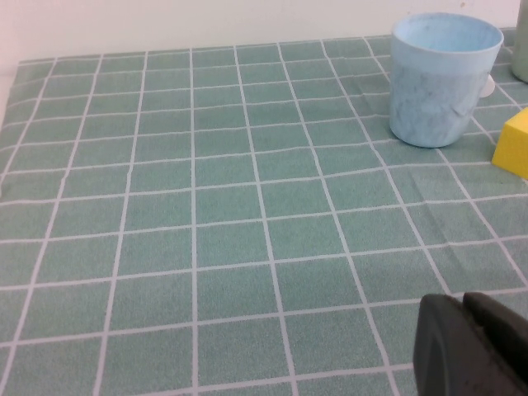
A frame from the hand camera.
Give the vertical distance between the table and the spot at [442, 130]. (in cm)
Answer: 2.0 centimetres
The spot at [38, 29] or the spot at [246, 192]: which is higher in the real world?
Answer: The spot at [38, 29]
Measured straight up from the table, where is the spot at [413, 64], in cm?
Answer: 7.2 centimetres
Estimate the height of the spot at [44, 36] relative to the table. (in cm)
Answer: 2.2 centimetres
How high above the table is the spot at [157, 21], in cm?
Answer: 3.1 centimetres
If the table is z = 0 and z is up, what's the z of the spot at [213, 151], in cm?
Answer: 0.0 centimetres
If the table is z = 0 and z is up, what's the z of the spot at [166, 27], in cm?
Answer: 2.3 centimetres
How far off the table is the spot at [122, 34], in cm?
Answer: 1.9 centimetres
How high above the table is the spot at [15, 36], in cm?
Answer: 2.4 centimetres
